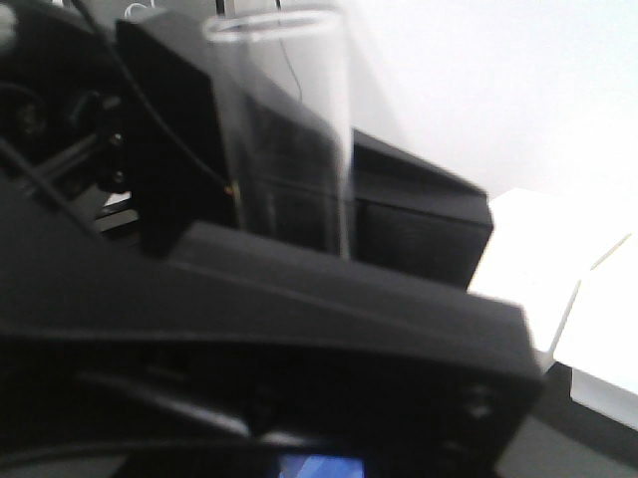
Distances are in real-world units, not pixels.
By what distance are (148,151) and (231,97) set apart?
2.24 inches

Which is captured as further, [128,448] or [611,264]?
[611,264]

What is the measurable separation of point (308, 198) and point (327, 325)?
1.63 inches

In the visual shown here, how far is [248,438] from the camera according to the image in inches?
2.46

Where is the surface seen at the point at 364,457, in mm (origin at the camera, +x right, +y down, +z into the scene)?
(6, 31, 65)

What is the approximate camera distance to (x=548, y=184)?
69.2 centimetres

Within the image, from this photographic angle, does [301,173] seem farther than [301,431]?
Yes

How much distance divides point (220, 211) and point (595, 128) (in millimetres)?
629

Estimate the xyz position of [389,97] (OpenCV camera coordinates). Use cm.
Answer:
(12.1, -22.1, 85.8)

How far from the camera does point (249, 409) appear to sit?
62mm

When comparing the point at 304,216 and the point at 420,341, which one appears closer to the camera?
the point at 420,341

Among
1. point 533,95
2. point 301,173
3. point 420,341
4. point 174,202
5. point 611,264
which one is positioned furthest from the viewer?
point 533,95

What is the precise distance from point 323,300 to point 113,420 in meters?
0.029

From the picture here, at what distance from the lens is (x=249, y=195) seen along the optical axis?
99 mm

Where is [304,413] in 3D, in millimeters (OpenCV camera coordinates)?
(-2, 24, 62)

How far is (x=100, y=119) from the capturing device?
0.138 meters

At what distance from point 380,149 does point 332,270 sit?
6.4 cm

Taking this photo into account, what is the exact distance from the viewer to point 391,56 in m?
0.834

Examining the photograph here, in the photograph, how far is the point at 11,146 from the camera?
114 millimetres

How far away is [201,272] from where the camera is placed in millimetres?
64

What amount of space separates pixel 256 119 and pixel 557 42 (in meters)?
0.662

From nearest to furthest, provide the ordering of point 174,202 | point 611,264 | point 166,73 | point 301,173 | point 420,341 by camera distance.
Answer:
point 420,341 → point 301,173 → point 166,73 → point 174,202 → point 611,264

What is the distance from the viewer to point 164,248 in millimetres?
148
